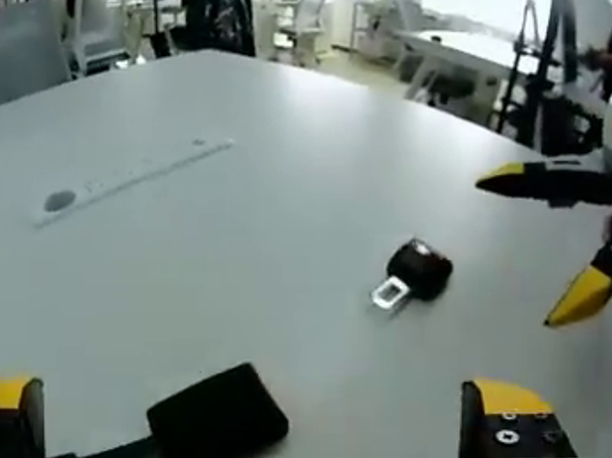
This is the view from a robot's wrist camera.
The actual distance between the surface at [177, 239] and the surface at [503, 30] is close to 400 cm.
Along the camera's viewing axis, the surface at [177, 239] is 35 cm out.
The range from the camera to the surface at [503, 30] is 305 cm.
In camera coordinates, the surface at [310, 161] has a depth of 50 cm.
